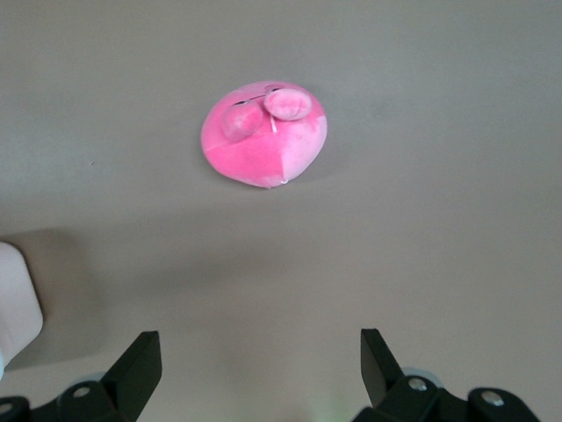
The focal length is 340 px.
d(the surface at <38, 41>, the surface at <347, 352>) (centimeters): 76.1
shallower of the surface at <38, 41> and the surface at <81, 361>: surface at <38, 41>
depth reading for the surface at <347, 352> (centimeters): 65.3
